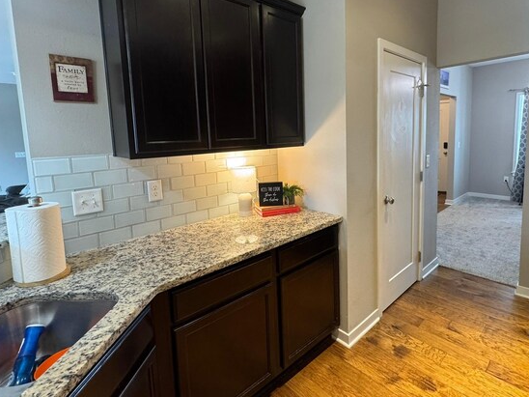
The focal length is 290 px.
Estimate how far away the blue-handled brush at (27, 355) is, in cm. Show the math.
Edge pixels: (34, 324), (20, 385)
Real size across the view ≈ 20.1 cm
Size in pixels = √((34 - 20)² + (385 - 324)²) = 63 px
Distance = focal length · real size / size in pixels = 290 · 20.1 / 63 = 92.5 cm
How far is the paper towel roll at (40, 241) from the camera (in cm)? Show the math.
Edge pixels: (30, 198), (42, 284)
Real size across the view ≈ 34.5 cm
Size in pixels = √((42 - 30)² + (284 - 198)²) = 87 px
Distance = focal length · real size / size in pixels = 290 · 34.5 / 87 = 115.0 cm
